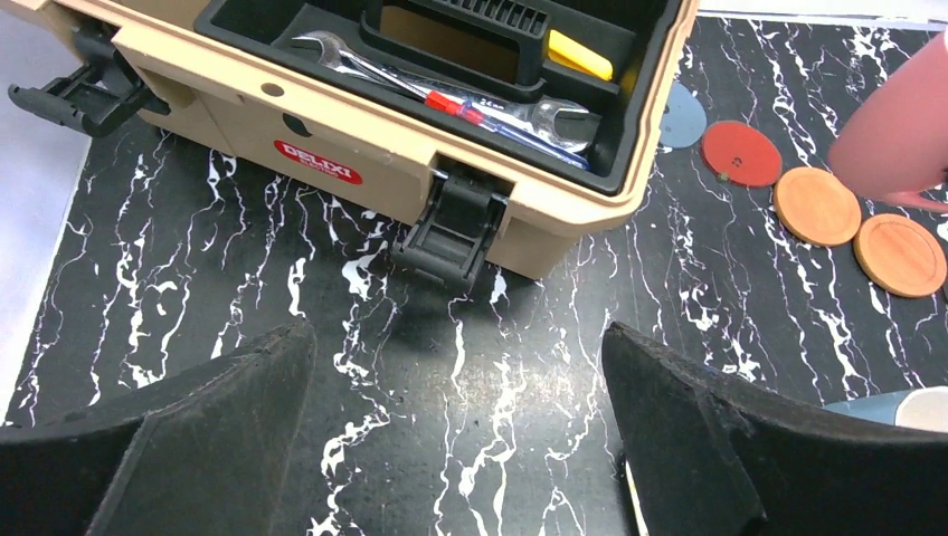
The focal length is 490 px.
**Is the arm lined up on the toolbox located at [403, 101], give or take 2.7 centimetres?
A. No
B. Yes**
A. No

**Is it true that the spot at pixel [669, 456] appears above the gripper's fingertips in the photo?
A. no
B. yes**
A. no

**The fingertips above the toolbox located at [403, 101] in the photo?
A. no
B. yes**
A. no

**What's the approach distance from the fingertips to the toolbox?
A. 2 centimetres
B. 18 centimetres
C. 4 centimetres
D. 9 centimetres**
B. 18 centimetres

